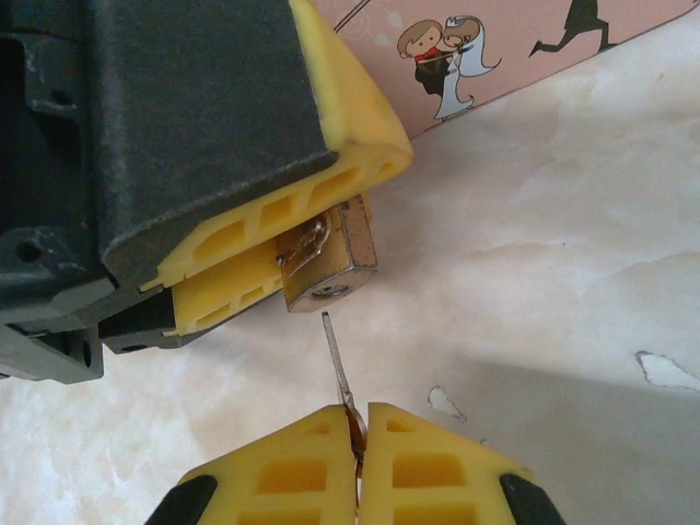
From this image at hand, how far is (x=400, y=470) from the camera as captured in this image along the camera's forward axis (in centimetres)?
7.0

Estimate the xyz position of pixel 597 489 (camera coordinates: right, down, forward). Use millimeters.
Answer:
(54, 48, 92)

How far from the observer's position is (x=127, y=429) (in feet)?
0.562

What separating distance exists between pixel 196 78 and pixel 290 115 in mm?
16

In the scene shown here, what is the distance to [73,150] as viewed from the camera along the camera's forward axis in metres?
0.067

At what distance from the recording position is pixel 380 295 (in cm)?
14.1

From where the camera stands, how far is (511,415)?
107mm

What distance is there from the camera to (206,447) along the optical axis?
148 millimetres

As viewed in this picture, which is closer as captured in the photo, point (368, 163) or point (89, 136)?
point (89, 136)

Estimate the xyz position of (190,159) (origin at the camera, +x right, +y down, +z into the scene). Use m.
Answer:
(-0.024, -0.016, 0.064)

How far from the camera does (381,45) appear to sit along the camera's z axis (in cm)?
13.1

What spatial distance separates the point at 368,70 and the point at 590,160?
0.074 metres

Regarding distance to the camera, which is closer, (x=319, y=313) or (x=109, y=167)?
(x=109, y=167)

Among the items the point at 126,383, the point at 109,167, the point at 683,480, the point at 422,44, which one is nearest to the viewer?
the point at 109,167

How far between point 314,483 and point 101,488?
13.9 cm

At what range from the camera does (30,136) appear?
0.216 ft

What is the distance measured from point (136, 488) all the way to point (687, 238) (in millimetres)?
190

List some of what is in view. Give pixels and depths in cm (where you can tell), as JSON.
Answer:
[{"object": "table", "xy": [547, 273], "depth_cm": 11.8}, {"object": "padlock", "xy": [337, 260], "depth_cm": 9.5}, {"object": "key", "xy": [340, 372]}]
